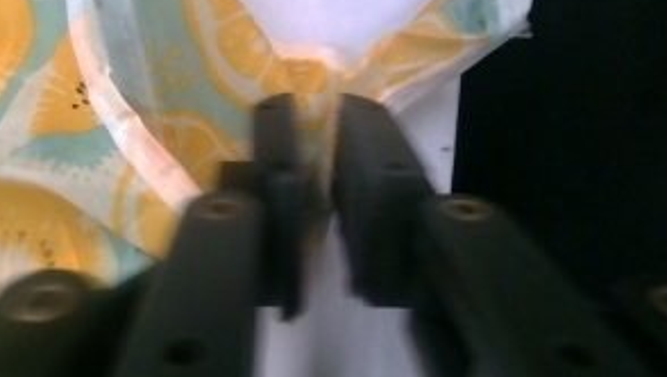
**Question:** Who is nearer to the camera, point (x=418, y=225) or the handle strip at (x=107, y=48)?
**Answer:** Point (x=418, y=225)

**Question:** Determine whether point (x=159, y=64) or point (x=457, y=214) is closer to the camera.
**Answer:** Point (x=457, y=214)

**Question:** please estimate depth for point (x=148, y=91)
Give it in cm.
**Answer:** 10.7 centimeters

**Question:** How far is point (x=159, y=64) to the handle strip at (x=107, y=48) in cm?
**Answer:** 1.2 centimeters

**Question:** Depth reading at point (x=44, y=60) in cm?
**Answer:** 11.4 centimeters

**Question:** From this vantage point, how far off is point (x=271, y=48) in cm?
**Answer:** 11.8 centimeters

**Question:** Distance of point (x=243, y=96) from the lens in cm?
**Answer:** 11.5 centimeters

